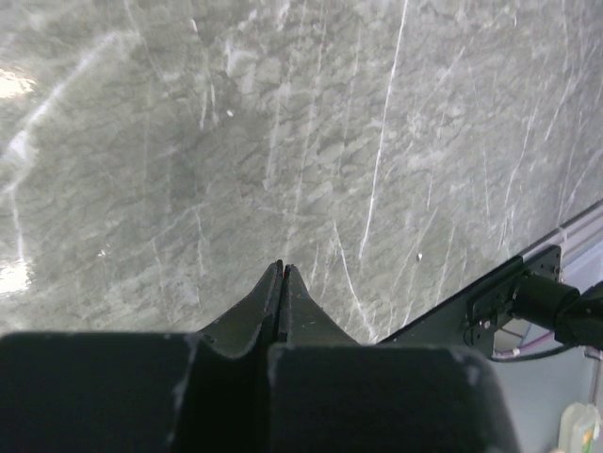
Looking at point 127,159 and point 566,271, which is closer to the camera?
point 127,159

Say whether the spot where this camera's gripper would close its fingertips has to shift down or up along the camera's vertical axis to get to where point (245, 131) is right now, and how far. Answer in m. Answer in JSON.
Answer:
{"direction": "up", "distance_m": 0.086}

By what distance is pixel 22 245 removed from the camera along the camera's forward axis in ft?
0.683

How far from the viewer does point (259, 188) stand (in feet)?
0.903

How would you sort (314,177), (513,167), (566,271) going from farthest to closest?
(566,271), (513,167), (314,177)

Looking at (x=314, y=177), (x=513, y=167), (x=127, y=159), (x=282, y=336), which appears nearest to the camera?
(x=282, y=336)

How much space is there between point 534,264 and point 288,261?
1.258 ft

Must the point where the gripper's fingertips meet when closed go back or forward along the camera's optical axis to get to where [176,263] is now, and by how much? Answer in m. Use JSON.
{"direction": "forward", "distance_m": 0.108}

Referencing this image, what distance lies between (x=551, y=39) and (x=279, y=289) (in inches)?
19.03

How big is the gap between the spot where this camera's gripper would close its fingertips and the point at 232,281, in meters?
0.142

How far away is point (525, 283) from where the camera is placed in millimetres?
473

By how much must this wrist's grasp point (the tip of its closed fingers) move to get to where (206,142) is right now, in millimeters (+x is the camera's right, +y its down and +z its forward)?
(-57, -75, 99)

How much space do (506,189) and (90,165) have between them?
43.5 cm

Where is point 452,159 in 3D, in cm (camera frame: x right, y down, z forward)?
(15.7, -7.1, 37.9)

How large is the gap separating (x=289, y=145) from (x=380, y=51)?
113 millimetres

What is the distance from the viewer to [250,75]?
252 mm

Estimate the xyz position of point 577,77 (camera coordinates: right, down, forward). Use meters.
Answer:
(0.353, -0.192, 0.465)

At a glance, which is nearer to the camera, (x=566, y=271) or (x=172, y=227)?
(x=172, y=227)

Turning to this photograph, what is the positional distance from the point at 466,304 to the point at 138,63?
0.427m

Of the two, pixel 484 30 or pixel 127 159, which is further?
pixel 484 30

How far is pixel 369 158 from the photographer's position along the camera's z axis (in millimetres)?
322

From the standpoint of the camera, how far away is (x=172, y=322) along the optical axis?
266 mm

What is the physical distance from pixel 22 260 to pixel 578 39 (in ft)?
1.983

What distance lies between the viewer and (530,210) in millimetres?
482

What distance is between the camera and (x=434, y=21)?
1.063 ft

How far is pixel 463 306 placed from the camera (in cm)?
44.9

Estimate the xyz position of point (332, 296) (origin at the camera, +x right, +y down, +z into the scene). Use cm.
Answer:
(2.9, 6.2, 33.8)
